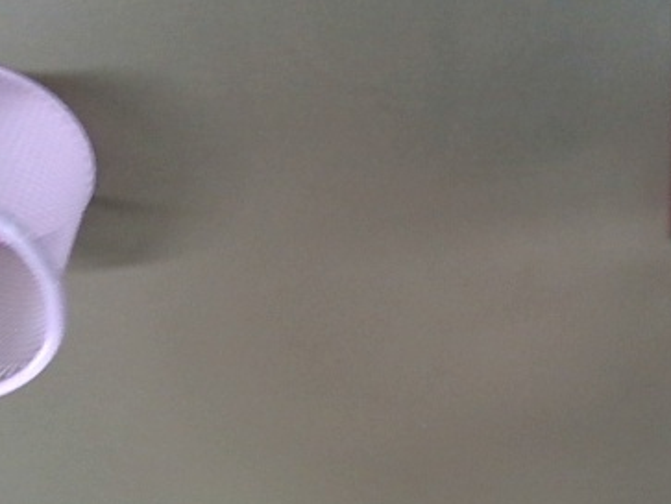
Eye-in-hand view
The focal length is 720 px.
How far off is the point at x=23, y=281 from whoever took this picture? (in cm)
30.3
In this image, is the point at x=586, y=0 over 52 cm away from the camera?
No.
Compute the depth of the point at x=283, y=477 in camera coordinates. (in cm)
44.4
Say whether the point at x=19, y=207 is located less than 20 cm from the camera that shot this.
No.
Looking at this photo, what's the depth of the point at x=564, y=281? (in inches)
15.1
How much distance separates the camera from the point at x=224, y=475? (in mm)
437
